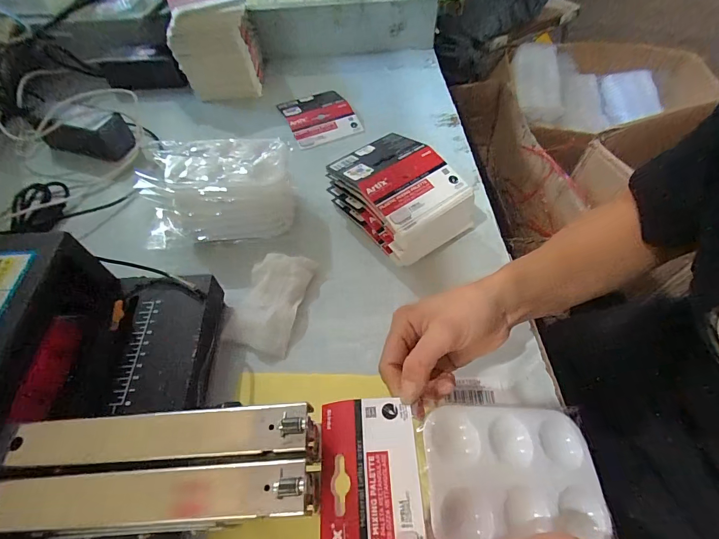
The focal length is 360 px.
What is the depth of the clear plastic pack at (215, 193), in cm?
41.8
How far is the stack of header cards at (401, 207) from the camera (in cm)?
41.2
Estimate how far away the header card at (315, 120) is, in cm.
56.1
